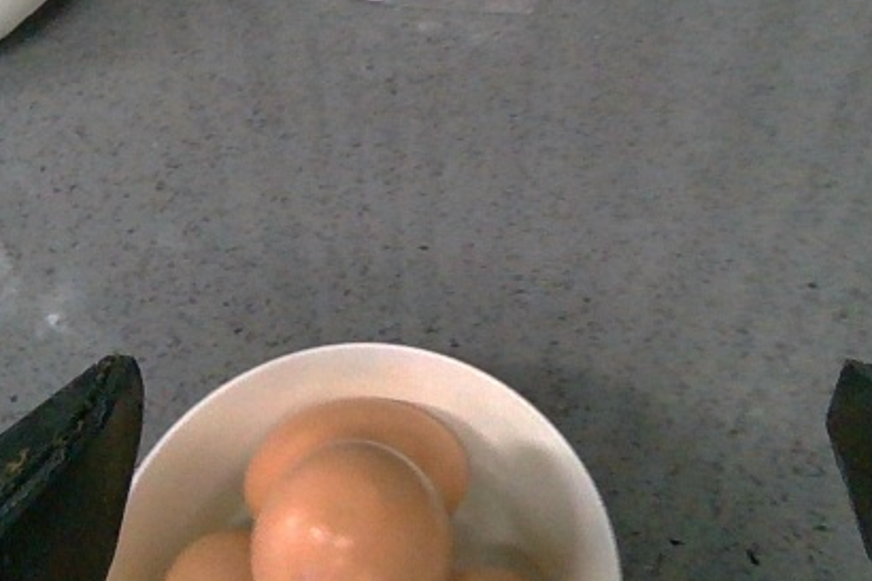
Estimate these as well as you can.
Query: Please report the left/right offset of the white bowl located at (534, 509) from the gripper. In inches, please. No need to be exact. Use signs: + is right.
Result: 1
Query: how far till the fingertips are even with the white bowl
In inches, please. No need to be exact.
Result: 3
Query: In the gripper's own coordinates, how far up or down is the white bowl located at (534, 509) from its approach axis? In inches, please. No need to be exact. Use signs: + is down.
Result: 4
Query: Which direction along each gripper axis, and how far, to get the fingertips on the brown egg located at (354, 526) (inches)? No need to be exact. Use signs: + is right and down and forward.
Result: [-1, 3, 1]
